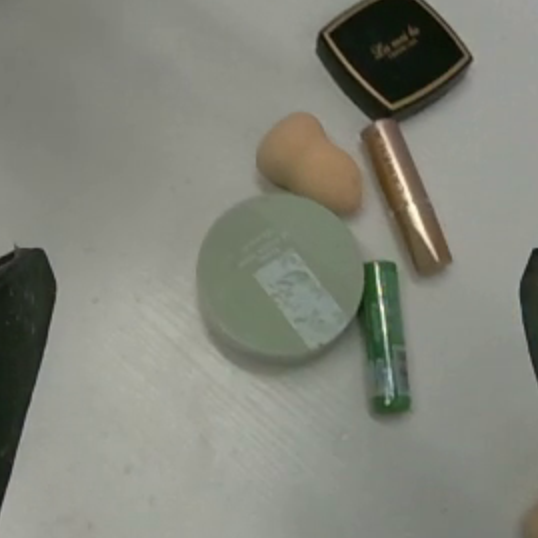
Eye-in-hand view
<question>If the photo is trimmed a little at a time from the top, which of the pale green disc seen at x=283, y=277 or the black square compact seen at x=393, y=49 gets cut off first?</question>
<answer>The black square compact.</answer>
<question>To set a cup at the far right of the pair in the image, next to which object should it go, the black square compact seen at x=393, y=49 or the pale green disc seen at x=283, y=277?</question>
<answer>The black square compact.</answer>
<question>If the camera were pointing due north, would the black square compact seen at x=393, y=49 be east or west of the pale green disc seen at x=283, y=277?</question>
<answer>East.</answer>
